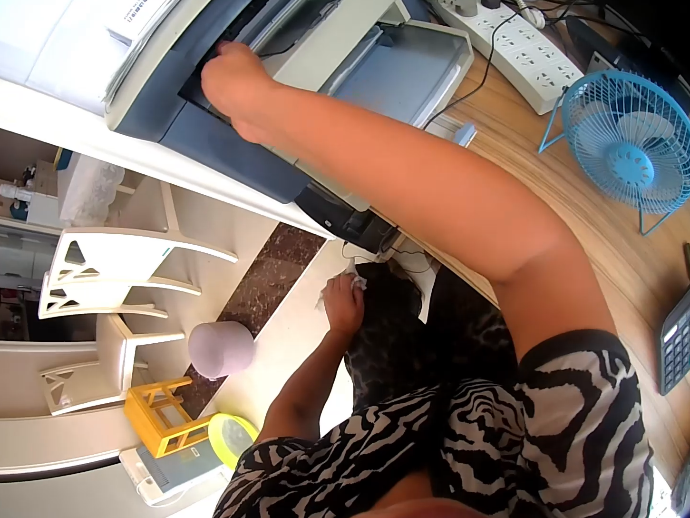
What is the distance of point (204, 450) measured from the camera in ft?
4.37

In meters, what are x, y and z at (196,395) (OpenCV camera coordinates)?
(-0.903, 0.863, 1.512)

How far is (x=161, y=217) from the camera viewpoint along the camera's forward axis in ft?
3.80

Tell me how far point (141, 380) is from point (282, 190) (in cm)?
210.1

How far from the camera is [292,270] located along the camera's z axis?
4.304 feet

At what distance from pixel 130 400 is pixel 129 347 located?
307 mm

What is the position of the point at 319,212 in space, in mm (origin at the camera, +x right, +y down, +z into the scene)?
(-67, -122, 759)

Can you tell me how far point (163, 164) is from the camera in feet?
1.66

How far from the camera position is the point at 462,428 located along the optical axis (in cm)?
22.5

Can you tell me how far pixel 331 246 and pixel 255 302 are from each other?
48.7 cm

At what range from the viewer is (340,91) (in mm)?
375

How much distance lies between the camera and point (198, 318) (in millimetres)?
1543

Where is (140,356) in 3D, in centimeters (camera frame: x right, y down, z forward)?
(-161.5, 80.7, 184.0)

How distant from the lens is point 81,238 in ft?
3.78

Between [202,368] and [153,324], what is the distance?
3.363ft

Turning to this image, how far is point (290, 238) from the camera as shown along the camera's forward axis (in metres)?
1.32

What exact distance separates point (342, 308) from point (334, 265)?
636 mm
